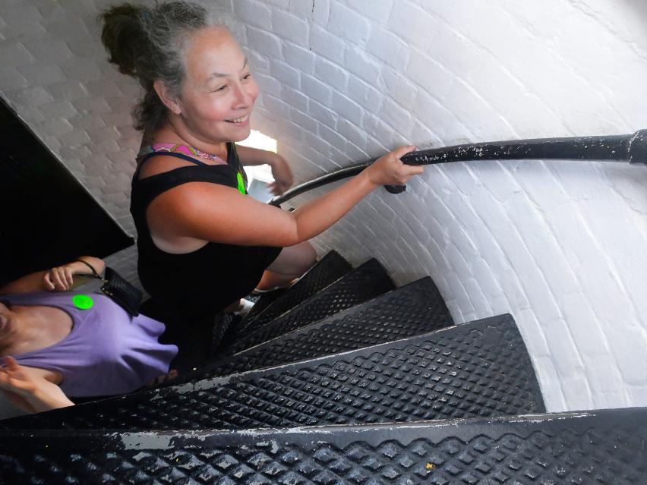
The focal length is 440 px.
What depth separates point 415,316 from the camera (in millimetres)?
2164

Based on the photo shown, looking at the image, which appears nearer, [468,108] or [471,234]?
[468,108]

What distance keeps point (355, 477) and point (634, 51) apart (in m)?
0.92

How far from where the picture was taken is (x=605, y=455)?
948 mm

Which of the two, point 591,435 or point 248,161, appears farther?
point 248,161

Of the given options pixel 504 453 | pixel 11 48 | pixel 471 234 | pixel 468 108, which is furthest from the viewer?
pixel 11 48

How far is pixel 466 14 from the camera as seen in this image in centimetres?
115

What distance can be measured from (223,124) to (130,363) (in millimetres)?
1286

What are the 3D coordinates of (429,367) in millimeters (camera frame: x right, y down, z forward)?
(353, 417, 1470)

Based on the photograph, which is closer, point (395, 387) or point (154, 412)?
point (154, 412)

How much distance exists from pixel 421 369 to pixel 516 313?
0.45 metres

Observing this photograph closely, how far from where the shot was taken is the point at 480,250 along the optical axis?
5.70ft

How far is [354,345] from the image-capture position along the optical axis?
76.8 inches

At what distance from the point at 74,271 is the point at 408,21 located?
1.61 m

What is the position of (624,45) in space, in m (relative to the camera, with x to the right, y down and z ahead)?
(0.57, -0.37, 0.83)

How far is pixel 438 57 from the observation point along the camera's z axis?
1319 millimetres

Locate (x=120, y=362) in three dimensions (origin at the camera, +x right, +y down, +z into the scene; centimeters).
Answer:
(-93, 55, 205)

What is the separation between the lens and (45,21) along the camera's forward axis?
79.5 inches

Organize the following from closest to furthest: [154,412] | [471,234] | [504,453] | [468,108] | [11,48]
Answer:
1. [504,453]
2. [154,412]
3. [468,108]
4. [471,234]
5. [11,48]

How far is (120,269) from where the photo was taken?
157 inches

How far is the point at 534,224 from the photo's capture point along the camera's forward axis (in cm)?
134

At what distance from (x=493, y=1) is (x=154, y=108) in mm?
1227

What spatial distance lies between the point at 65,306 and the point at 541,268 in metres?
1.78
